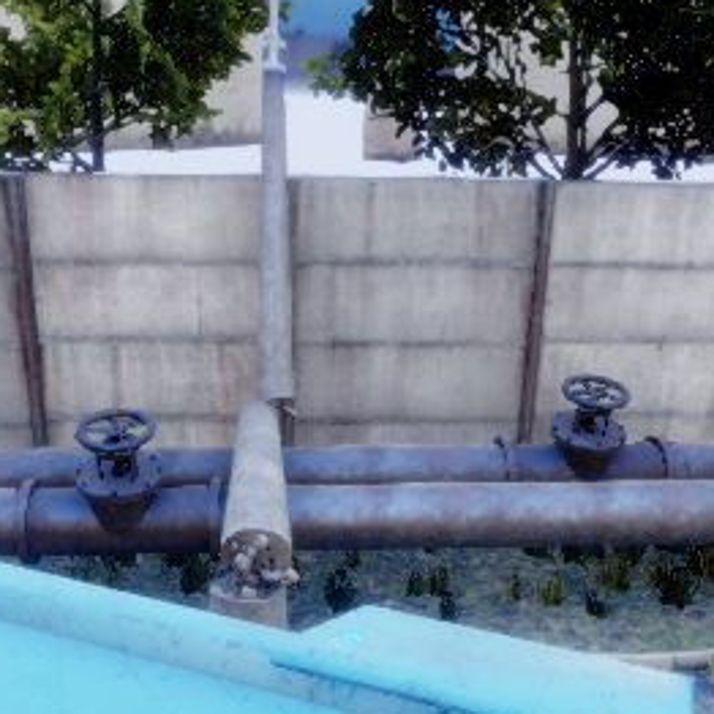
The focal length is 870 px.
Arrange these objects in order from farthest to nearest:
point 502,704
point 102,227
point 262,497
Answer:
1. point 102,227
2. point 262,497
3. point 502,704

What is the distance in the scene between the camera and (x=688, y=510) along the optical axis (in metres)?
7.83

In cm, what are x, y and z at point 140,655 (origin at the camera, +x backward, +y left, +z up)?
(-298, 76, -105)

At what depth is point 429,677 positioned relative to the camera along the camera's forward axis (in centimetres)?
273

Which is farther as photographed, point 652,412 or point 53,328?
point 652,412

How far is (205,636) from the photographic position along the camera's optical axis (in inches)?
116

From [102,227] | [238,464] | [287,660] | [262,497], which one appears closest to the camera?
[287,660]

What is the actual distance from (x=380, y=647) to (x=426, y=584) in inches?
227

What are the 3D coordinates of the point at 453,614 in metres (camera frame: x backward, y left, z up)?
(-7.95, -0.88, -2.40)

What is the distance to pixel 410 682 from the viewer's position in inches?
106

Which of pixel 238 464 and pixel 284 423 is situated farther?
pixel 284 423

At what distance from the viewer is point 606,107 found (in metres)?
78.4

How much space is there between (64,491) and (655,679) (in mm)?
5868

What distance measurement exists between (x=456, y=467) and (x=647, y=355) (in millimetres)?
3429

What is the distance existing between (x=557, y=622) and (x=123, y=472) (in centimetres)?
418

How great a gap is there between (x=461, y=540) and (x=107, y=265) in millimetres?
4960

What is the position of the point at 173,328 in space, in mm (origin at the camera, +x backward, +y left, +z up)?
(-9937, 2122, 292)

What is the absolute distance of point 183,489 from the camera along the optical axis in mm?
7569

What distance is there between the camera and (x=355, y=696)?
2749mm

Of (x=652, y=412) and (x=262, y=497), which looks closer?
(x=262, y=497)

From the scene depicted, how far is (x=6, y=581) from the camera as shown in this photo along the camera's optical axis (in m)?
3.22

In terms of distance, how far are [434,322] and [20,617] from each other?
753cm

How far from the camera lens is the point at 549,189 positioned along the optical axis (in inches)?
390
